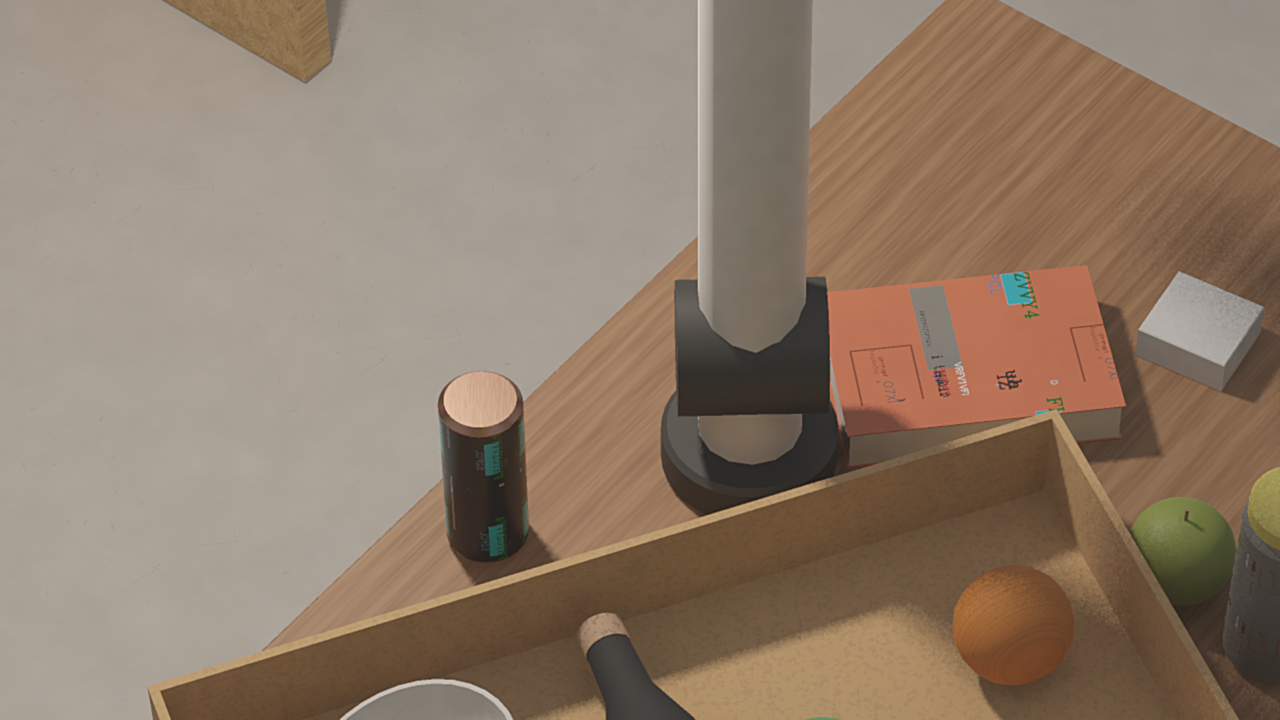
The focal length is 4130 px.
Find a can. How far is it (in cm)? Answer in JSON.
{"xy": [484, 466], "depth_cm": 256.0}
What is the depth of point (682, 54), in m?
3.848
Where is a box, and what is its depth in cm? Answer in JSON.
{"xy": [1199, 331], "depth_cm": 272.6}
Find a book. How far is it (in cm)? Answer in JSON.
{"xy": [968, 361], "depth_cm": 270.2}
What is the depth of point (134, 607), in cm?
343.0
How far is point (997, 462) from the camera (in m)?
2.628
